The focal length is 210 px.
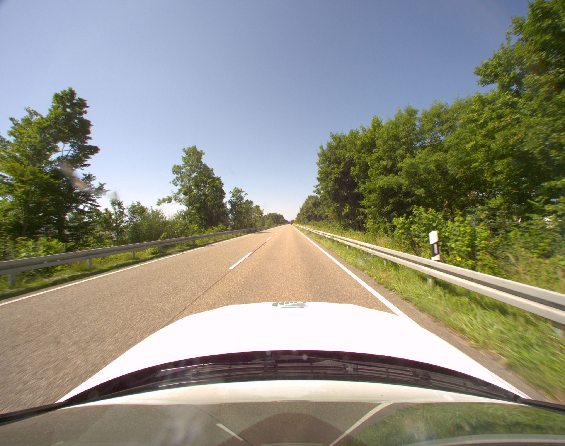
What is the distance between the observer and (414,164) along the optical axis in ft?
41.1

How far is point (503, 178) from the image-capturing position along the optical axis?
8705mm

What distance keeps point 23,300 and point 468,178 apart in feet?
61.9

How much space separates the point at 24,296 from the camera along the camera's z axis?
4785 millimetres

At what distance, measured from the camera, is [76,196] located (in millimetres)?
15537

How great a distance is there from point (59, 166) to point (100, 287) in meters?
15.7

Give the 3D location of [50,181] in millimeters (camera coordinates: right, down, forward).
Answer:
(-13526, -2263, 12126)

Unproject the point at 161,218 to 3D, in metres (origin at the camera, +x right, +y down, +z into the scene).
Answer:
(-10.73, -0.23, 18.10)

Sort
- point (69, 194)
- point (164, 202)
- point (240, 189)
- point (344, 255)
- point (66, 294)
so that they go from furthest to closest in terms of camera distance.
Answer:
point (240, 189), point (164, 202), point (69, 194), point (344, 255), point (66, 294)

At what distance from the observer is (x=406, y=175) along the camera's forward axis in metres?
13.0

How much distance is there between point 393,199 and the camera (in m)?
14.9

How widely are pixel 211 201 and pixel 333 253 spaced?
110ft

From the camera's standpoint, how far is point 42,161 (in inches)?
507

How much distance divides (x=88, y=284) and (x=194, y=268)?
2.72 meters

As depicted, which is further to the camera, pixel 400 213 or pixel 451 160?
pixel 400 213

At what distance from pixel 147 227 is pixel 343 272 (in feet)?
70.5

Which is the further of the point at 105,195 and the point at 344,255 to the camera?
the point at 105,195

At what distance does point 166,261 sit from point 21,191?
12.5 meters

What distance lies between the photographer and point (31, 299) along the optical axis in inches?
179

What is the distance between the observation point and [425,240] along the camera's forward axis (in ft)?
25.4

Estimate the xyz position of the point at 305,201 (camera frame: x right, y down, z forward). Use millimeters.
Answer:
(5976, -6431, 68060)

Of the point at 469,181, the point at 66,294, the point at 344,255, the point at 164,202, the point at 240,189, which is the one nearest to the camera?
the point at 66,294
